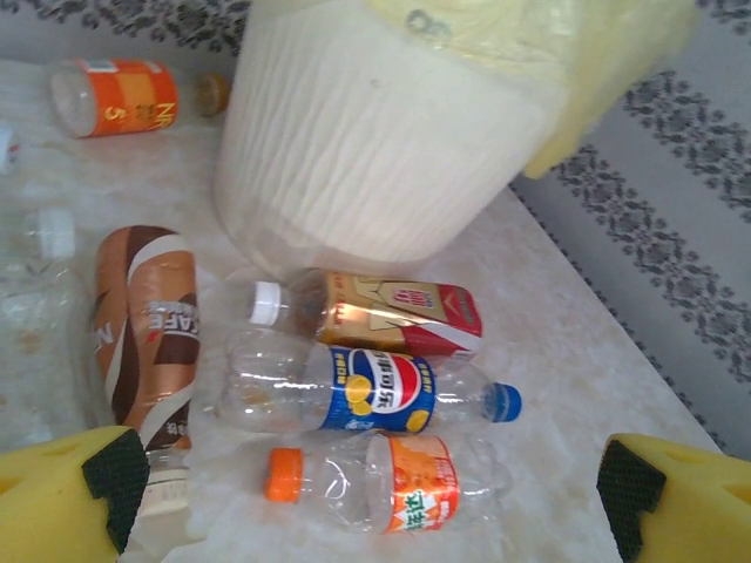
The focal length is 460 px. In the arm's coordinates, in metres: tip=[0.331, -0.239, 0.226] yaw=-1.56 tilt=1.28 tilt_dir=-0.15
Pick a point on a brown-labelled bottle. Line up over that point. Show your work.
Brown-labelled bottle: at (147, 329)
Going straight down, the gripper lands: below the picture
Gap right in the picture: about -0.060 m
Gap up in the picture: about 0.120 m
Picture right, in the arm's axes = (cos(yaw), sin(yaw)) = (cos(-1.56), sin(-1.56)) = (0.011, -1.000)
Picture up, in the arm's axes = (-sin(yaw), cos(yaw)) = (1.000, 0.011)
Move = gap right * picture right + gap up * picture up = -0.060 * (0.011, -1.000) + 0.120 * (1.000, 0.011) = (0.119, 0.061) m
New position = tip + move = (0.331, -0.239) + (0.119, 0.061) = (0.450, -0.178) m
Distance to move = sqrt(0.119^2 + 0.061^2) = 0.134 m
Lined up to begin with (within 0.02 m)? 0.134 >= 0.02, so no
